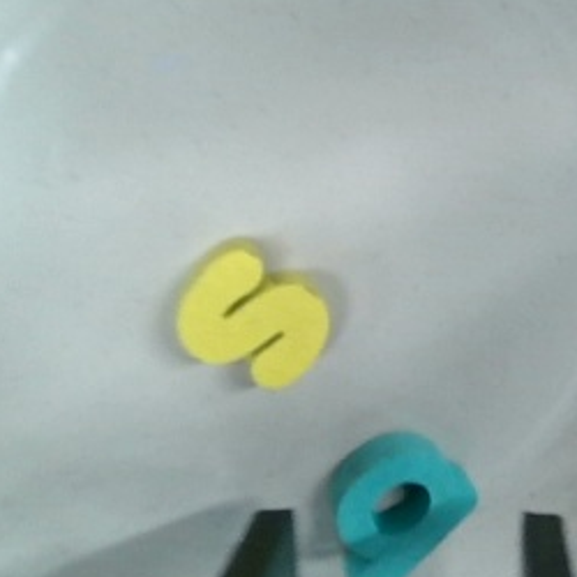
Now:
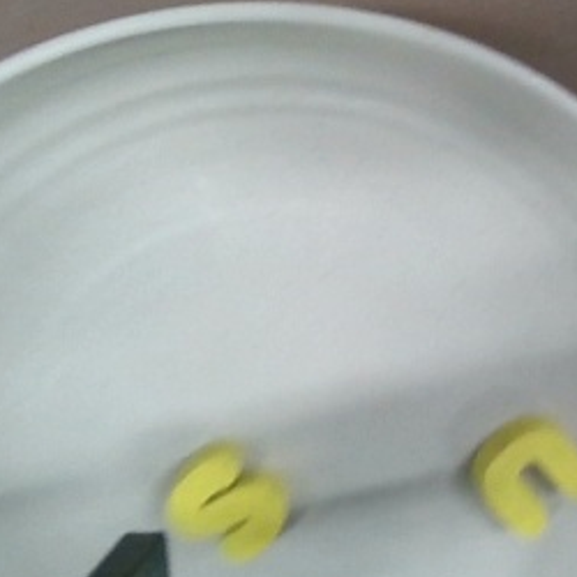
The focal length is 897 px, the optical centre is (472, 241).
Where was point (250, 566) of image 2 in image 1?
[292, 398]
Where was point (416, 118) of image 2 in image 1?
out of view
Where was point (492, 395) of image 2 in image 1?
[556, 145]
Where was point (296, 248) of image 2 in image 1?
out of view
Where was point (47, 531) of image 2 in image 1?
[31, 384]
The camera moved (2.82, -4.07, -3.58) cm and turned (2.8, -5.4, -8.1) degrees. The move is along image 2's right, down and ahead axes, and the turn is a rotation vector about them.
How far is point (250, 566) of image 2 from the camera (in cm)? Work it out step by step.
In image 1: (292, 398)
Lens distortion: small
With the camera's turn undone = (292, 398) rotated by (-2.8, 5.4, 8.1) degrees = (354, 420)
Shift in y = 420 - 566 = -146 px
Pixels from centre = 420 - 241 = 179 px
Depth = (focal length · move down - pixels from centre · move ahead) / shift = (897 · (-4.07) - 179 · (-3.58)) / (-146) = (-3650.79 - (-640.82)) / (-146) = -3009.97 / (-146) = 20.6 cm
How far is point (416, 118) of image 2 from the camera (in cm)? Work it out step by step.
In image 1: out of view, so can't triangulate
Estimated depth ≈ 17.3 cm
